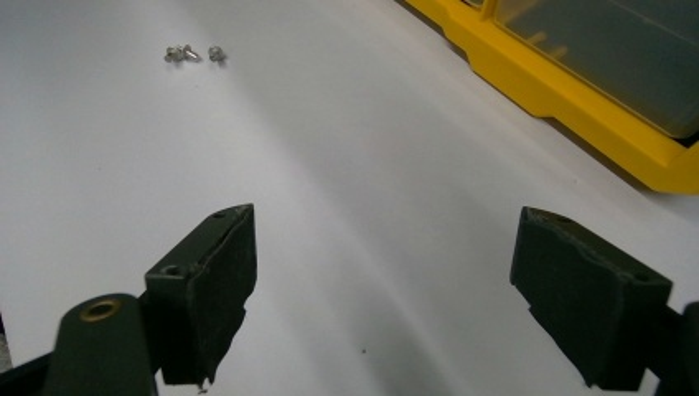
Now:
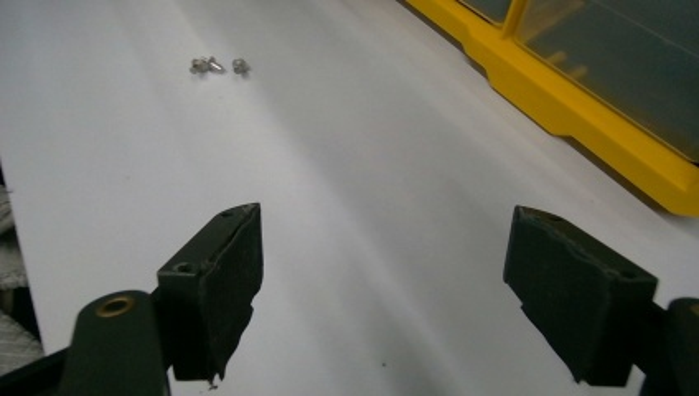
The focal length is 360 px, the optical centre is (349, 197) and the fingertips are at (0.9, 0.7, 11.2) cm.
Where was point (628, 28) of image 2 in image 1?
[608, 4]
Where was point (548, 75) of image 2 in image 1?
[529, 56]
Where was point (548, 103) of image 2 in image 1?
[529, 84]
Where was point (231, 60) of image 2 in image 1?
[206, 48]
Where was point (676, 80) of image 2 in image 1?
[656, 55]
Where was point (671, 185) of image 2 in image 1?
[653, 162]
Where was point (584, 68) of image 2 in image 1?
[565, 48]
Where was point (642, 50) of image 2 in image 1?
[621, 26]
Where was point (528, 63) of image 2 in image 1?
[509, 45]
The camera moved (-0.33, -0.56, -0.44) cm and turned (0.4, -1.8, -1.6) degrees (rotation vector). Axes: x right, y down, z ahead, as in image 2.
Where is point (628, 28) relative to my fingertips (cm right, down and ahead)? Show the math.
Same point in image 1: (608, 4)
Lens distortion: small
Corrected for the turn = (608, 4) rotated by (-0.4, 1.8, 1.6) degrees = (630, 10)
Parallax in y = 10 - 28 = -18 px
Pixels from centre = 10 - 197 = -187 px
Depth = (focal length × move down - pixels from centre × move ahead) / parallax = (360 × (-0.56) - (-187) × (-0.44)) / (-18) = (-201.6 - 82.28) / (-18) = -283.88 / (-18) = 15.8 cm
Right of the camera ≈ 12.4 cm
Down from the camera ≈ -7.5 cm
From the fingertips = (right, down, depth) - fingertips = (12.4, -7.5, 15.8) - (0.9, 0.7, 11.2) = (11.5, -8.2, 4.6) cm
Between the fingers? no
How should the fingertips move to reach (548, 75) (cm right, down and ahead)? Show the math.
Same point in image 1: (529, 56)
Lens distortion: small
Corrected for the turn = (529, 56) rotated by (-0.4, 1.8, 1.6) degrees = (547, 62)
Parallax in y = 62 - 75 = -13 px
Pixels from centre = 62 - 197 = -135 px
Depth = (focal length × move down - pixels from centre × move ahead) / parallax = (360 × (-0.56) - (-135) × (-0.44)) / (-13) = (-201.6 - 59.4) / (-13) = -261 / (-13) = 20.1 cm
Right of the camera = (x - centre x) × depth / focal length = (548 - 349) × 20.1 / 360 = 11.1 cm
Down from the camera = (y - centre y) × depth / focal length = (75 - 197) × 20.1 / 360 = -6.8 cm
From the fingertips = (right, down, depth) - fingertips = (11.1, -6.8, 20.1) - (0.9, 0.7, 11.2) = (10.2, -7.5, 8.9) cm
Between the fingers? no
